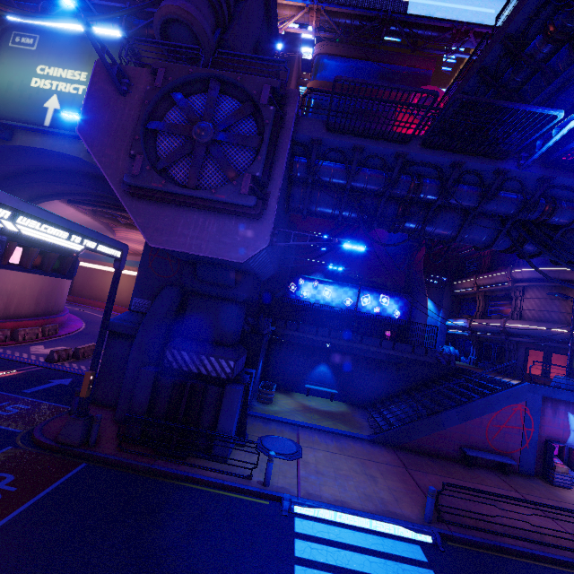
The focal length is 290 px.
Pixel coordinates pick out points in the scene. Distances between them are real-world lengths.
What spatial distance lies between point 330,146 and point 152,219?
6.84 meters

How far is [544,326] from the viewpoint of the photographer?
72.4ft

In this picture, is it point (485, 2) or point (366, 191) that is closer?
point (366, 191)

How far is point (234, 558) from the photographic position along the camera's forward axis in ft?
22.8

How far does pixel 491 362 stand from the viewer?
2722cm

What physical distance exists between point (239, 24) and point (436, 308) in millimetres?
33129

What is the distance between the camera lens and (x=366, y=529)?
8.79 metres

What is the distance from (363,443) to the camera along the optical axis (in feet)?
49.1

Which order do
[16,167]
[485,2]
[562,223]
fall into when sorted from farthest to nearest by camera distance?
1. [485,2]
2. [16,167]
3. [562,223]

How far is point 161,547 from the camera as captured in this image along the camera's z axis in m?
6.86

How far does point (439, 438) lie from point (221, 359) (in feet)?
41.0

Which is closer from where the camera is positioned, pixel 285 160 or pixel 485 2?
pixel 285 160

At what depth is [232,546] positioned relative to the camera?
7270 millimetres

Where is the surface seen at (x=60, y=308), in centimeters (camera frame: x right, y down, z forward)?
(-2488, 241, 3153)

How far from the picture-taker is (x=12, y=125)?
14.7 m

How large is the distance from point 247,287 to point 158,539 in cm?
800

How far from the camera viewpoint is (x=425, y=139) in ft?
31.4

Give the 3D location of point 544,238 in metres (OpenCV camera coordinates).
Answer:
(10.09, -1.91, 11.23)

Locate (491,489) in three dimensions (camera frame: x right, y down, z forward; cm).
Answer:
(898, 890, 1263)

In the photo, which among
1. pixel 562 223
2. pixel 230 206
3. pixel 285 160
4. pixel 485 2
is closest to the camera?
pixel 230 206

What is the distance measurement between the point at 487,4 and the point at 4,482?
5121 cm

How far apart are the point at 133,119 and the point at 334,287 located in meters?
22.5

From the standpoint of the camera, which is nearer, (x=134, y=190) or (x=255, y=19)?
(x=134, y=190)
